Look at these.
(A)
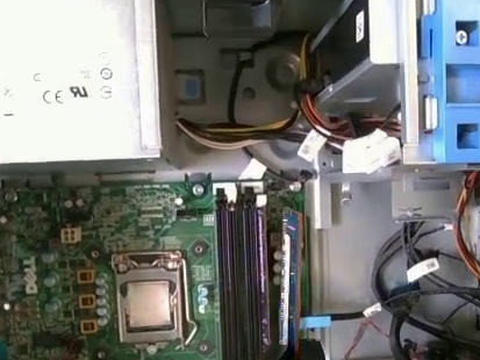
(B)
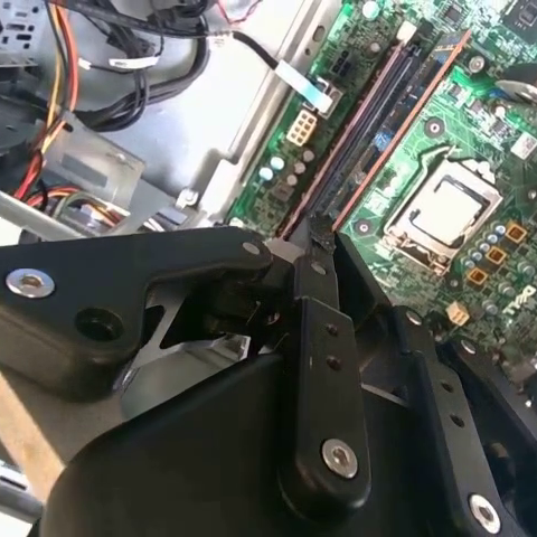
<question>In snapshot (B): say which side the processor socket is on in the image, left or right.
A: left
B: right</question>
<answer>B: right</answer>
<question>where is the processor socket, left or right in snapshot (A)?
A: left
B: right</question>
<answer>A: left</answer>
